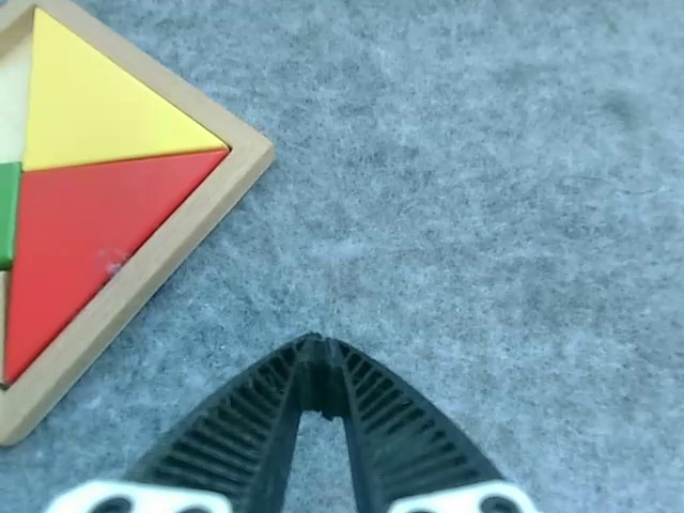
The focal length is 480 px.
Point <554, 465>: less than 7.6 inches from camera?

yes

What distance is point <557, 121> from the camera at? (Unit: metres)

0.171 metres.

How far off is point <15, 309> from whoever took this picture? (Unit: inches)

The depth is 5.7 inches.

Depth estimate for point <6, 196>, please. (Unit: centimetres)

It's roughly 15.7 centimetres from the lens.

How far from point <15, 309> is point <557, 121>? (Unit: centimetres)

Looks like 18.7 centimetres.

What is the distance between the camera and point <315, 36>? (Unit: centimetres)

Somewhere near 18.4 centimetres.

